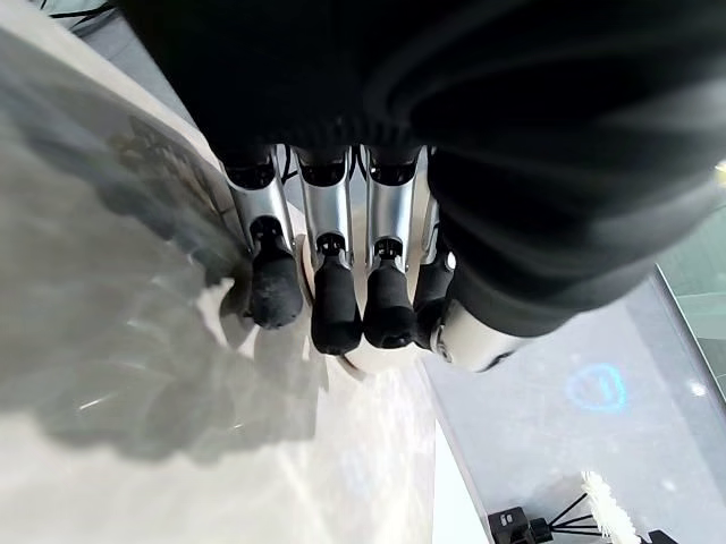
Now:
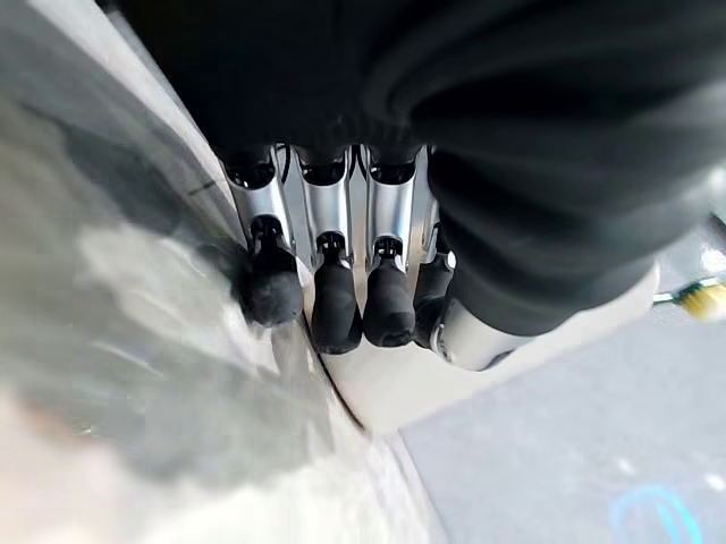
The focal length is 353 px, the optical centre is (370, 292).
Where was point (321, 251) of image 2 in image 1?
on the gripper
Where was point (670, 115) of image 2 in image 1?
on the gripper
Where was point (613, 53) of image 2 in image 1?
on the gripper
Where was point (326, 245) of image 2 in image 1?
on the gripper
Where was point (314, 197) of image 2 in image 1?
on the gripper
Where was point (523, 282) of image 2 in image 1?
on the gripper
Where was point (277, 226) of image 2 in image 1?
on the gripper
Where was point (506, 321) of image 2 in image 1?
on the gripper
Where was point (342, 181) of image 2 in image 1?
on the gripper
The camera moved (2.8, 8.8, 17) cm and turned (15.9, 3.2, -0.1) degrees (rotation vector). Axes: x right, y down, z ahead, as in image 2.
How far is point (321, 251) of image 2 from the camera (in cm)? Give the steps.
In image 1: it moves with the camera, so can't triangulate
Depth ≈ 14.6 cm
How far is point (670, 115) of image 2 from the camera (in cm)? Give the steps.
In image 1: it moves with the camera, so can't triangulate
Depth ≈ 3.8 cm
